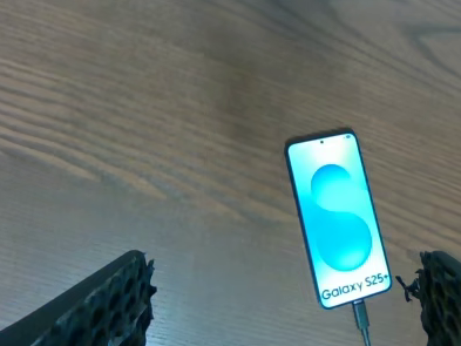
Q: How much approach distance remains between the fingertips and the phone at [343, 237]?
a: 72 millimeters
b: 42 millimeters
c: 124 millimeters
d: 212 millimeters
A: d
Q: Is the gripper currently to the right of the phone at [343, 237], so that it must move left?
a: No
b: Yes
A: a
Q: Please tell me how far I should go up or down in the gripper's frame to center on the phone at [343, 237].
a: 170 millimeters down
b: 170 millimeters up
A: a
